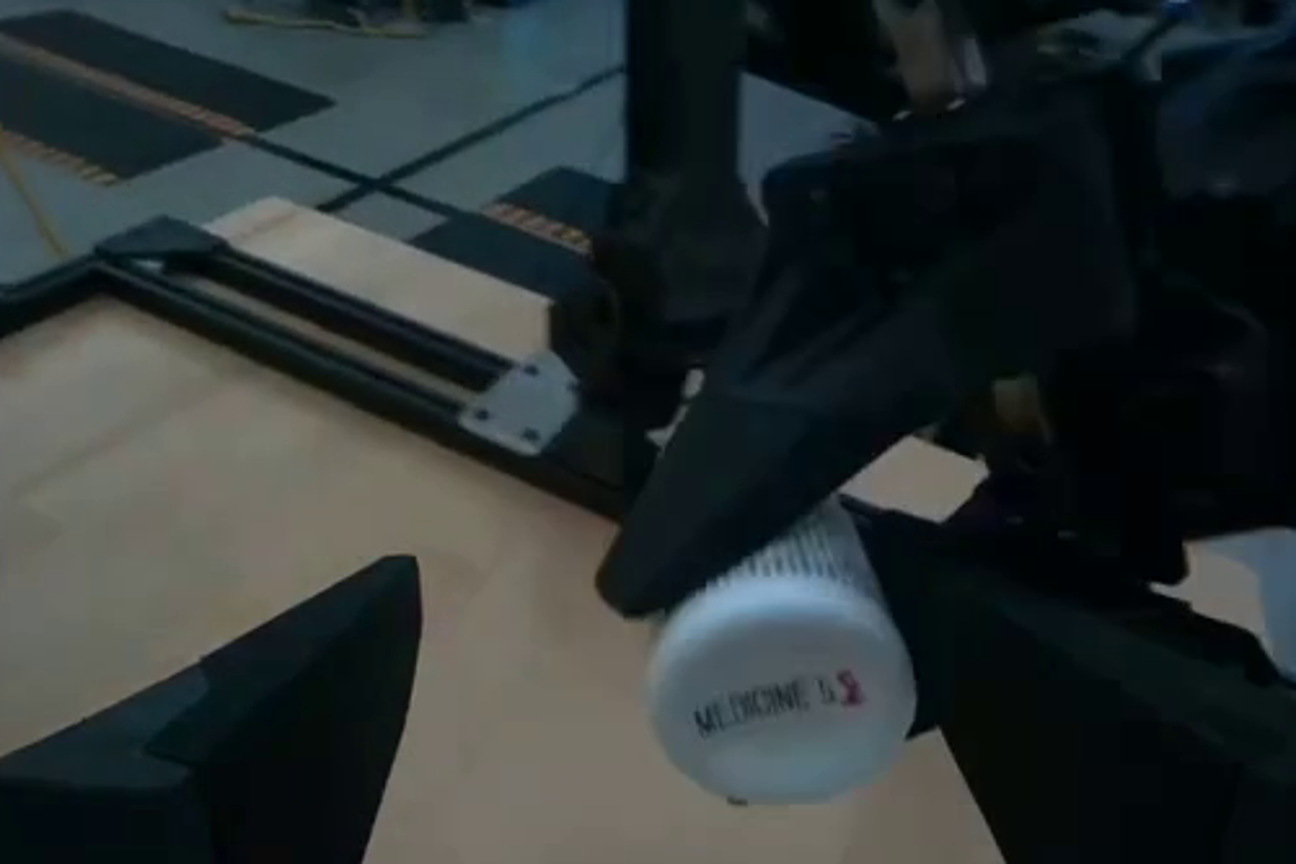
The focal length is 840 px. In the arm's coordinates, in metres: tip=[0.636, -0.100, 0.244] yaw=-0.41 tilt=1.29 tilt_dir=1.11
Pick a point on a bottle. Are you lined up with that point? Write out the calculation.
Bottle: pixel (779, 679)
Going straight down, the gripper lands at: (666, 595)
Offset right in the picture ≈ 0.016 m
Offset up in the picture ≈ -0.007 m
Picture right, in the arm's axes = (cos(yaw), sin(yaw)) = (cos(-0.41), sin(-0.41)) = (0.917, -0.399)
Picture up, in the arm's axes = (-sin(yaw), cos(yaw)) = (0.399, 0.917)
Move = offset right * picture right + offset up * picture up = 0.016 * (0.917, -0.399) + (-0.007) * (0.399, 0.917) = (0.012, -0.013) m
Goal = tip + move = (0.636, -0.100) + (0.012, -0.013) = (0.648, -0.113) m
Distance to move = sqrt(0.012^2 + (-0.013)^2) = 0.018 m
Lined up (within 0.02 m)? 0.018 < 0.02, so yes
